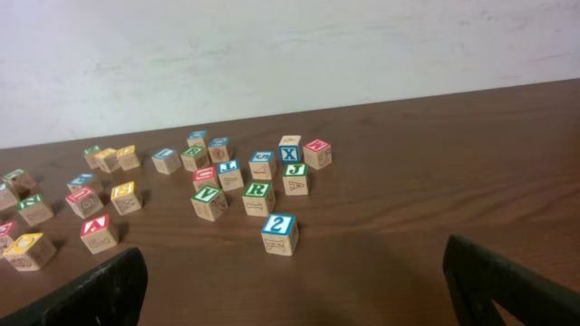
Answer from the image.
the surface at (72, 250) range from camera: 0.359 m
the surface at (505, 25) camera range: 0.517 m
the surface at (275, 158) range from camera: 0.470 m
the surface at (227, 208) vs the surface at (511, 222) farther: The surface at (227, 208)
